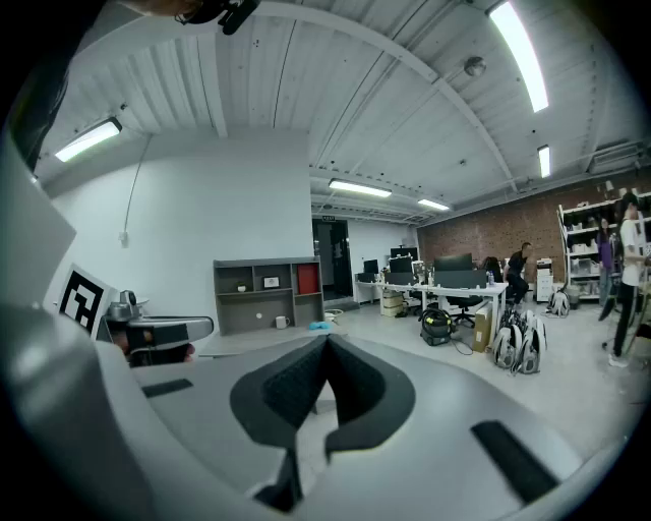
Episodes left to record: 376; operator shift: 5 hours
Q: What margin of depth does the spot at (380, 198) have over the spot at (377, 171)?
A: about 1.15 metres
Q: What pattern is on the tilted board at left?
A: black and white square marker
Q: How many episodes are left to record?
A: 376 episodes
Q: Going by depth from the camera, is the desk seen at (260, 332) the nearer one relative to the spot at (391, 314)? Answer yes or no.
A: yes
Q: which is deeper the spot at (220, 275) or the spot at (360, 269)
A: the spot at (360, 269)
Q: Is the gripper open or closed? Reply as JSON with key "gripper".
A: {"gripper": "open"}
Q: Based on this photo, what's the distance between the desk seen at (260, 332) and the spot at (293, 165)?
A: about 1.69 metres
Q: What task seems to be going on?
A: unclear, no object is being handled
